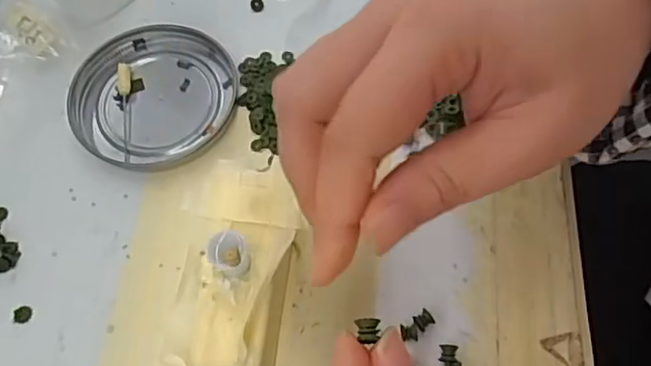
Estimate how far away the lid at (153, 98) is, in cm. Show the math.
Edge pixels: (66, 97), (238, 97)
Physical span ≈ 8.4 cm
Span in pixels = 238 - 66 = 172 px
Focal length ≈ 580 px
Depth = focal length · physical span / span in pixels = 580 · 8.4 / 172 = 28.3 cm
